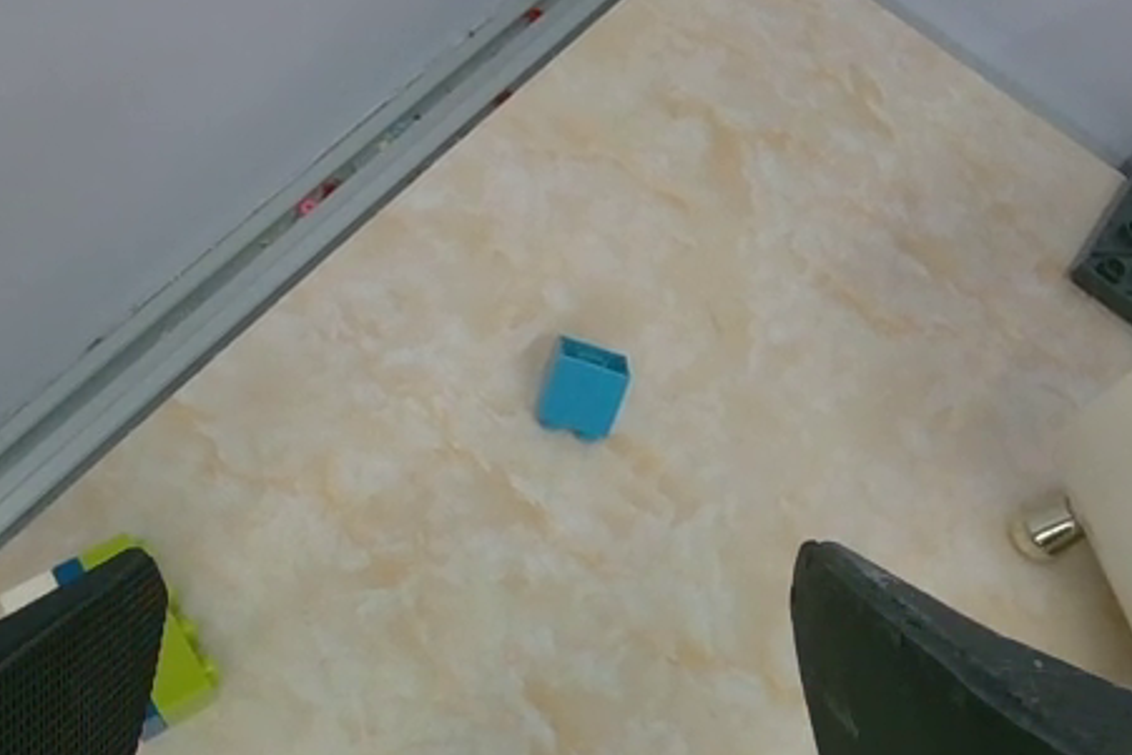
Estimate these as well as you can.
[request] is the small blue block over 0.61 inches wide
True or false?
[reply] true
